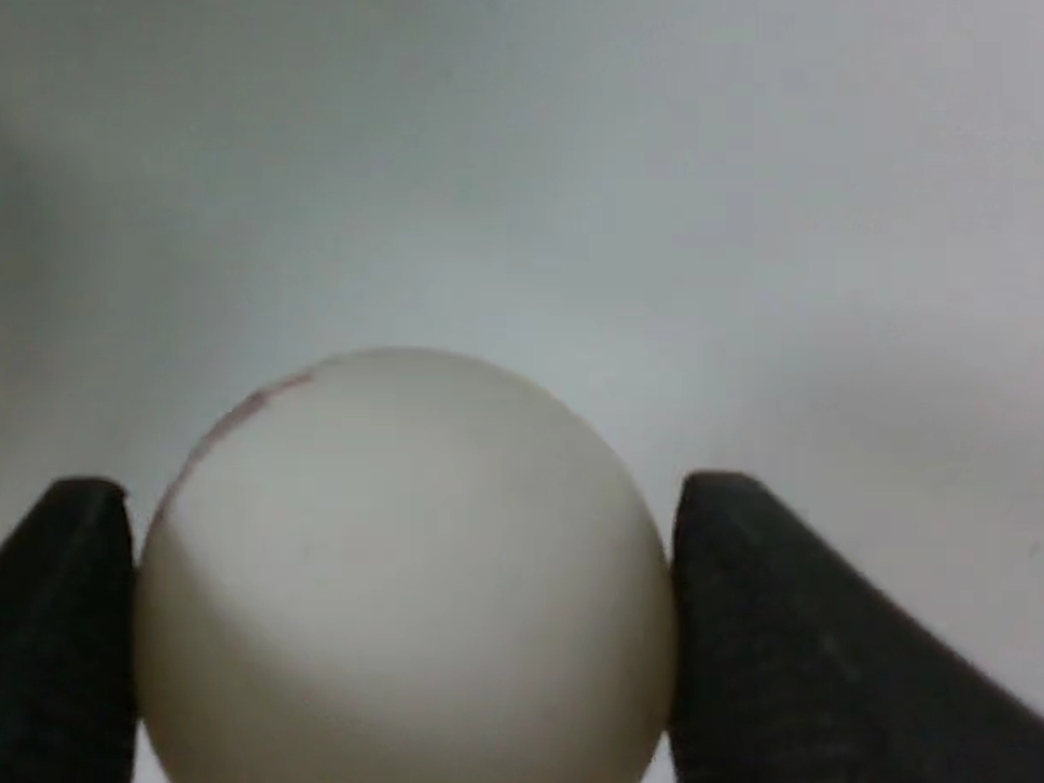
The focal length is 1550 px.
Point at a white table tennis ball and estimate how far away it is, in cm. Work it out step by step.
Location: (402, 631)
Opposite edges: (143, 566), (667, 566)
Size in pixels = 667 - 143 = 524 px
True size ≈ 3.7 cm
Distance = focal length * true size / size in pixels = 1550 * 3.7 / 524 = 10.9 cm
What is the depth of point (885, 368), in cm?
17.2
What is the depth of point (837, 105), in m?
0.173
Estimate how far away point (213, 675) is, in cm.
10.4
